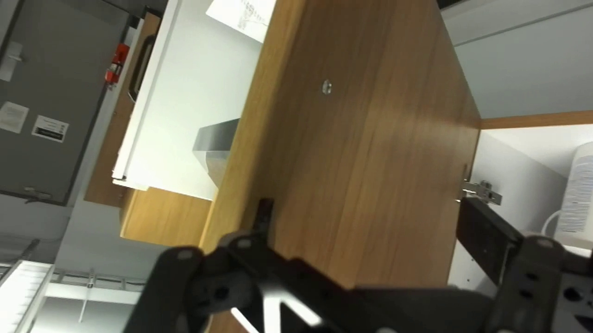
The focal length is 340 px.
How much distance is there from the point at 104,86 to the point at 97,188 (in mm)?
1157

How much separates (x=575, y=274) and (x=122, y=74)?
12.763ft

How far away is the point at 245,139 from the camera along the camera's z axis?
153 mm

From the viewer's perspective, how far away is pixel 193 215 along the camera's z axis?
2.447 metres

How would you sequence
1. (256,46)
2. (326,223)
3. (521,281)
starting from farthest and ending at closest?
1. (256,46)
2. (326,223)
3. (521,281)

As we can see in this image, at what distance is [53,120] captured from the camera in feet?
10.656

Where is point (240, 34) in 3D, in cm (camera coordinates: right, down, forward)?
(-28.4, -66.1, 169.2)

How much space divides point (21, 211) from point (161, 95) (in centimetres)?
263.4

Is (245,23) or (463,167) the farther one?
(245,23)

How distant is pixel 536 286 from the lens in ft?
0.286

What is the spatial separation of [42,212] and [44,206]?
0.062 meters

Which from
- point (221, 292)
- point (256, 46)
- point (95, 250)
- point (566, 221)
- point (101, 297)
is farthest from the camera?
point (95, 250)

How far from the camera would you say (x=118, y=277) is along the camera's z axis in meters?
3.099

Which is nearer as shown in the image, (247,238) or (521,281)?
(521,281)

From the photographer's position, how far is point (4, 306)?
5.593ft

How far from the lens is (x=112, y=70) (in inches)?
135.62

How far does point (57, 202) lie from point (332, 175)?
385.3 cm

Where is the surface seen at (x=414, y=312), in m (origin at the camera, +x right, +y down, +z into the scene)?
(0.030, 0.037, 0.087)

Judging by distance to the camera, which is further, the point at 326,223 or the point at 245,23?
the point at 245,23

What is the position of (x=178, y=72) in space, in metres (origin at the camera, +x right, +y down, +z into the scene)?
(-0.548, -0.435, 1.561)

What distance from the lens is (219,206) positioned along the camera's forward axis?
0.499ft

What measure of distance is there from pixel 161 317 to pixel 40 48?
4104mm

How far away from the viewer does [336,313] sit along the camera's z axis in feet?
0.252
